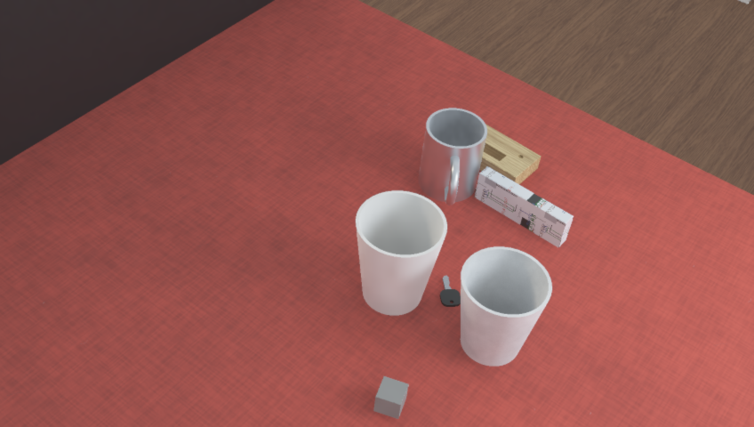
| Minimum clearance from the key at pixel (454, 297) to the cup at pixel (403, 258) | 18 millimetres |
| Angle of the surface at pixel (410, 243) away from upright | 7° |
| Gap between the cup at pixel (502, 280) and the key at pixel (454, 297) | 21 millimetres |
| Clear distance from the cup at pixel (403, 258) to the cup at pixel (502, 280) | 27 millimetres |
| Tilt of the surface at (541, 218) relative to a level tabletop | 90° |
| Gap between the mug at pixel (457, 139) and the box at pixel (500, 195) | 4 millimetres |
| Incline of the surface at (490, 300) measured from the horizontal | 82° |
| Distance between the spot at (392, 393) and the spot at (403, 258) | 120 millimetres |
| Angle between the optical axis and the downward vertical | 44° |
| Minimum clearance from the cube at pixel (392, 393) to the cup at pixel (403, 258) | 84 millimetres |
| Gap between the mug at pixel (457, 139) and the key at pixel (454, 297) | 81 millimetres |
